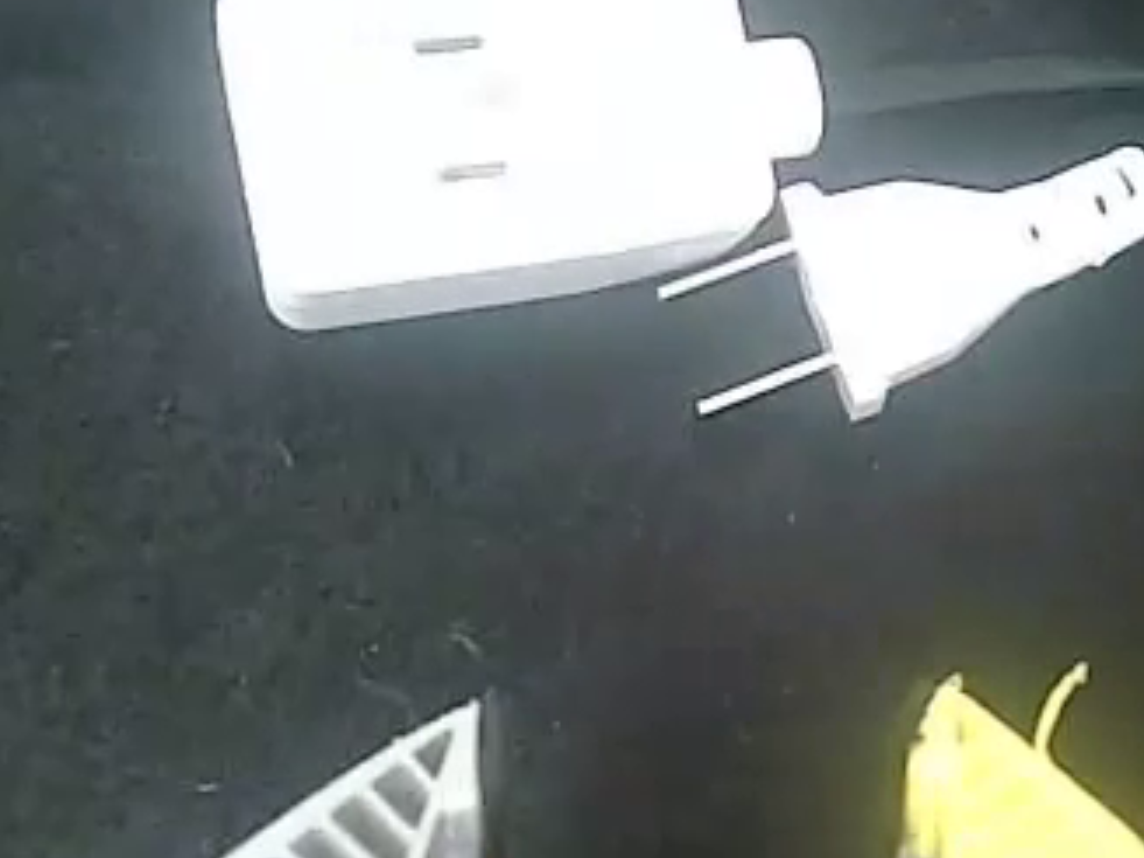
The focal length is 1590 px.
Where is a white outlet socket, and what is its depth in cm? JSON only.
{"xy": [481, 131], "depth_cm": 14.7}
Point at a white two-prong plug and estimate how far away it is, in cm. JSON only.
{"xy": [939, 278], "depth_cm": 16.0}
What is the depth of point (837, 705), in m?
0.170
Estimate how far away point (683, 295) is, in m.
0.169
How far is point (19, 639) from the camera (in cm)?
15.5
